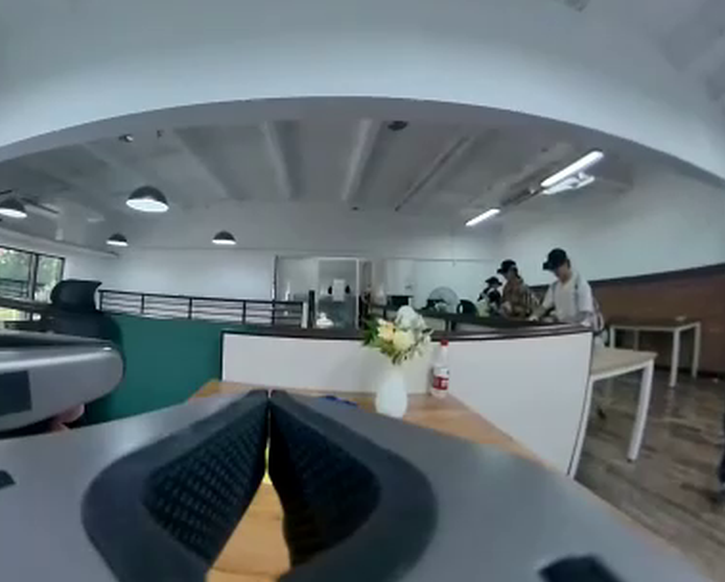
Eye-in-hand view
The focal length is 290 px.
measured depth of point (142, 27) (m) = 1.07
distance from camera to point (290, 95) (m) = 1.24
point (177, 33) / point (290, 95) distance (m) = 0.96
direct distance point (417, 246)–point (325, 4) (m) = 5.32
farther of point (474, 45) and point (210, 329) = point (474, 45)
